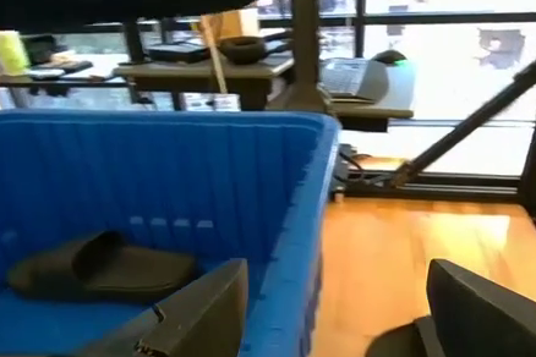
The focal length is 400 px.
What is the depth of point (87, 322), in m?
0.375
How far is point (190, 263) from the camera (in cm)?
41.2
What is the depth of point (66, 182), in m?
0.416
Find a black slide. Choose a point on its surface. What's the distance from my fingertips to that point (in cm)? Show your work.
Where the fingertips would meet: pixel (339, 280), depth ≈ 11.0 cm
Black slide: pixel (96, 269), depth ≈ 40.4 cm
Forward = object depth - fingertip depth = 40.4 - 11.0 = 29.4 cm
Right of the fingertips ≈ -22.2 cm
Down from the fingertips ≈ 4.1 cm
Total distance = sqrt(forward^2 + right^2 + down^2) = sqrt(29.4^2 + (-22.2)^2 + 4.1^2) = 37.1 cm
